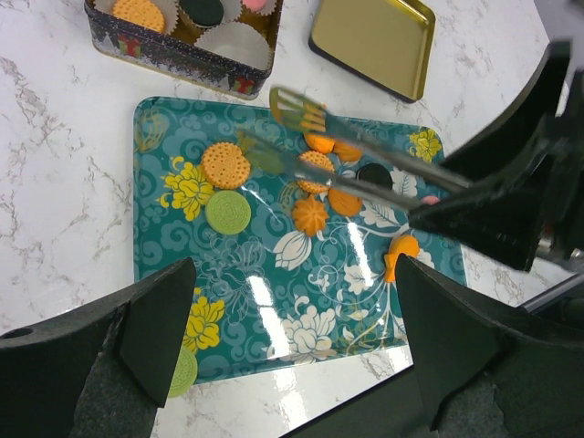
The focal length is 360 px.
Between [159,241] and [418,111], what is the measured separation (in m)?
0.381

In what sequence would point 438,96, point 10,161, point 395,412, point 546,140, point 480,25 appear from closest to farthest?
point 546,140, point 10,161, point 395,412, point 438,96, point 480,25

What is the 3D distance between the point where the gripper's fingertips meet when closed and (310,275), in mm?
231

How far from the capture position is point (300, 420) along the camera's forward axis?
34.6cm

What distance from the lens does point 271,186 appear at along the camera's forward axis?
0.380m

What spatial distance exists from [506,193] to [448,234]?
59mm

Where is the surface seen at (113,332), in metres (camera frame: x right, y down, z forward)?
(-0.045, 0.027, 0.086)

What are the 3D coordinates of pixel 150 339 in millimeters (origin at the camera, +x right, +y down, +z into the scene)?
(-44, 36, 106)

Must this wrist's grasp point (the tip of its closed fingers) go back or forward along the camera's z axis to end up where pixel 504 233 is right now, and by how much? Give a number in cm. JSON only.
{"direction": "forward", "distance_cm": 6.8}

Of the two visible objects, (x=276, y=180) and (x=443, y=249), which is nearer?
(x=276, y=180)

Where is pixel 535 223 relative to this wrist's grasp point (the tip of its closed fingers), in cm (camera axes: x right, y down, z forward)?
(13.4, -1.7, 4.7)

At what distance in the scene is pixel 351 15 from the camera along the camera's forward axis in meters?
0.482

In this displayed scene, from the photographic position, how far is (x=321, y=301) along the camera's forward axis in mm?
375

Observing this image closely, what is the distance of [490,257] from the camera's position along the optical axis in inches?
9.00

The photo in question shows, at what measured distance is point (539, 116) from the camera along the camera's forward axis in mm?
207

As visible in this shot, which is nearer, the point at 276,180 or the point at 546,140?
the point at 546,140

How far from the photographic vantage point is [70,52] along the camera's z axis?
1.095 ft

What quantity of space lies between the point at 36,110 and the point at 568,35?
878 millimetres

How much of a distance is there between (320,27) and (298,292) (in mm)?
333

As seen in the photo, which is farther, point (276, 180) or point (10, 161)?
point (276, 180)

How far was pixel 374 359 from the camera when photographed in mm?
391

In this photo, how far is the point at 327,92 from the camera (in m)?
0.441

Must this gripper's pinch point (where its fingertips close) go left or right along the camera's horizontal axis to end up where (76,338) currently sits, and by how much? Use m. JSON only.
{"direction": "left", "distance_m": 0.044}

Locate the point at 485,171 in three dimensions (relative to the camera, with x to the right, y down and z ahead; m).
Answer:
(0.133, -0.035, 0.250)

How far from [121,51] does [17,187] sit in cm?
15.5

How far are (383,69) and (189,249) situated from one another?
1.154 feet

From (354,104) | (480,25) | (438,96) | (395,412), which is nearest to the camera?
(395,412)
